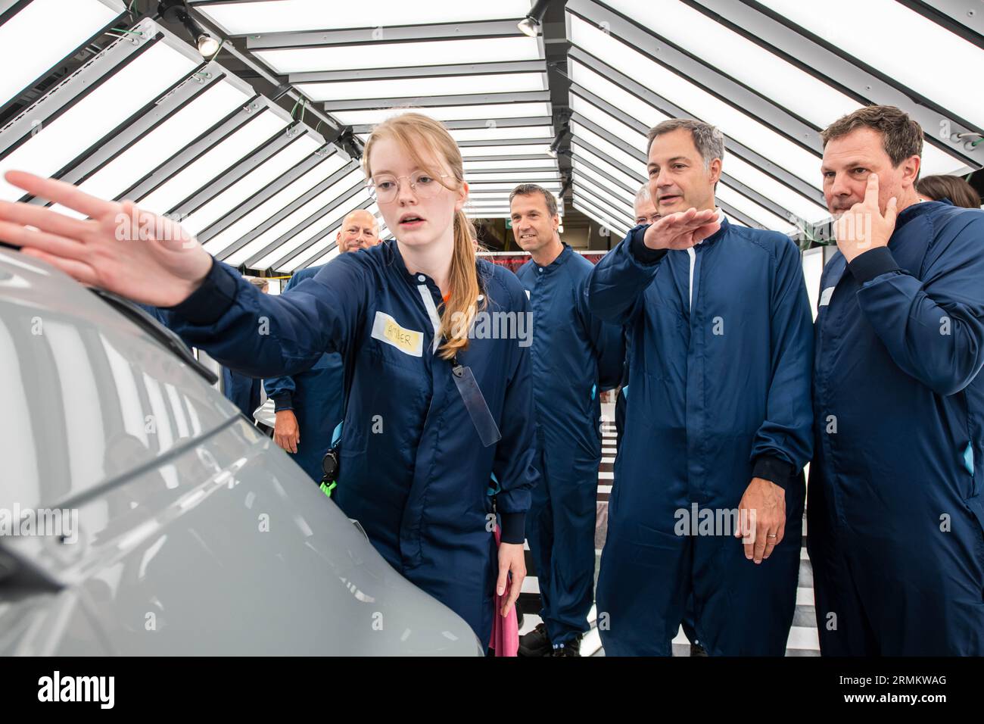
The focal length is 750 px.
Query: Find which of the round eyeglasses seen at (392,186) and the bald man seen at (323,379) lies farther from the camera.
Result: That's the bald man.
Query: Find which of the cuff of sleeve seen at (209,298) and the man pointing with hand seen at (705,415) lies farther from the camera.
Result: That's the man pointing with hand.
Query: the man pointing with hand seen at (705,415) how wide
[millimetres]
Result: The man pointing with hand seen at (705,415): about 434 mm.
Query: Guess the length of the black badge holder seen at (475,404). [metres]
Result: It measures roughly 0.166 m.
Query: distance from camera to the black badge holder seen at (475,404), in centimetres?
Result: Roughly 132.5 cm from the viewpoint.
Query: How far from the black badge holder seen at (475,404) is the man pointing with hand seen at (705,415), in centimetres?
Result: Estimated: 66.3 cm.
